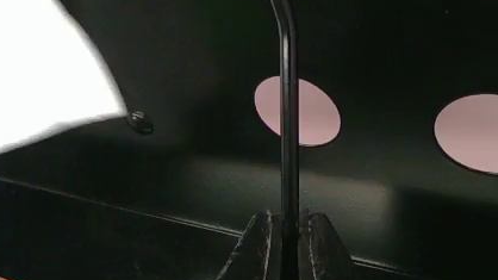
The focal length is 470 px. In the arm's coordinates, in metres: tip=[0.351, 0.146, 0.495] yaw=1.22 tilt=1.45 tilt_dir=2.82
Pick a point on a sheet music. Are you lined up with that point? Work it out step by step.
Sheet music: at (7, 73)
Where the gripper would land if lowered vertically: (289, 238)
Error right in the image ≈ -0.085 m
Error up in the image ≈ 0.061 m
Image right, in the arm's axes = (cos(yaw), sin(yaw)) = (cos(1.22), sin(1.22)) = (0.344, 0.939)
Image up, in the arm's axes = (-sin(yaw), cos(yaw)) = (-0.939, 0.344)
Move = error right * image right + error up * image up = -0.085 * (0.344, 0.939) + 0.061 * (-0.939, 0.344) = (-0.087, -0.059) m
Goal = tip + move = (0.351, 0.146) + (-0.087, -0.059) = (0.264, 0.087) m
Length of the move = sqrt((-0.087)^2 + (-0.059)^2) = 0.105 m
Lined up (within 0.02 m)? 0.105 >= 0.02, so no
